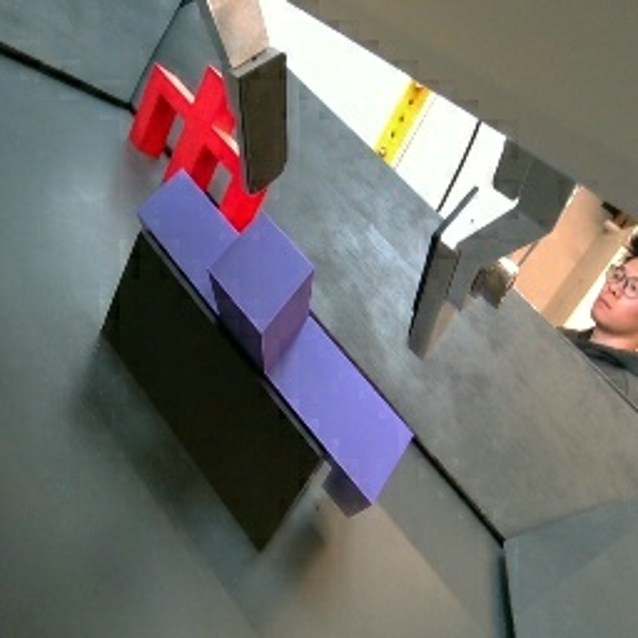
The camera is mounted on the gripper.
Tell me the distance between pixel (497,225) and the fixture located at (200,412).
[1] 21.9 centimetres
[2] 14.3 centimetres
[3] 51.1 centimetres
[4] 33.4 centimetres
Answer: [2]
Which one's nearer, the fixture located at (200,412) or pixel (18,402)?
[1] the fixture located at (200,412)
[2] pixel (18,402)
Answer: [2]
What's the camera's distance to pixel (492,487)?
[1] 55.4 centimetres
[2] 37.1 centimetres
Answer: [2]
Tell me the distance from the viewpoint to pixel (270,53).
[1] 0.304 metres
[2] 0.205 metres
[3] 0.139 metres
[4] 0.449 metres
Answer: [3]
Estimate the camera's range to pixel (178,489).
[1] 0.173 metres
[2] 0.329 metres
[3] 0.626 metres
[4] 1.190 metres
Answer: [1]
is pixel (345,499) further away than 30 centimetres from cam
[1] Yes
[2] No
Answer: [2]
